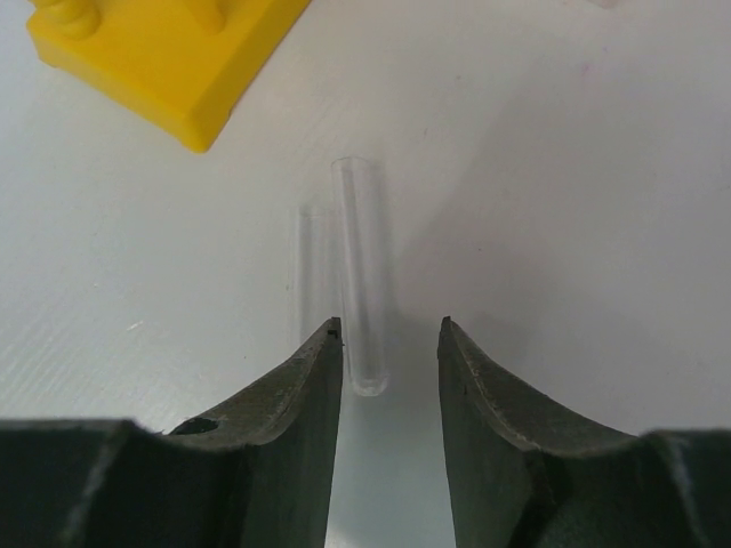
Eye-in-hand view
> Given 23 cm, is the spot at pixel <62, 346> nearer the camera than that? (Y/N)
Y
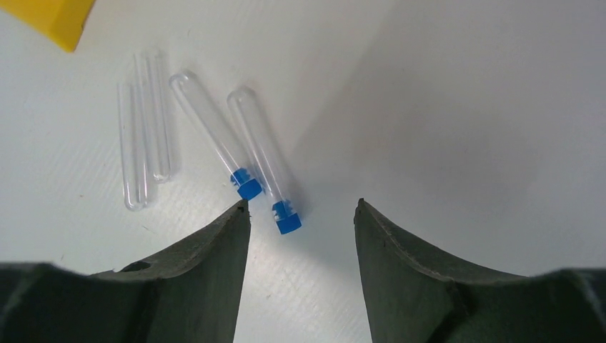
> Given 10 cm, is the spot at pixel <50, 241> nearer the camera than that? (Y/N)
N
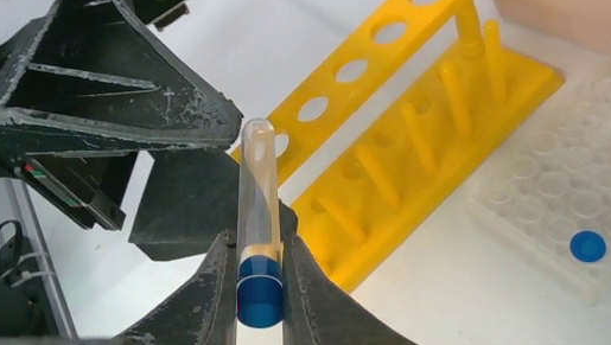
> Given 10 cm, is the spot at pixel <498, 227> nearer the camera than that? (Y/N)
N
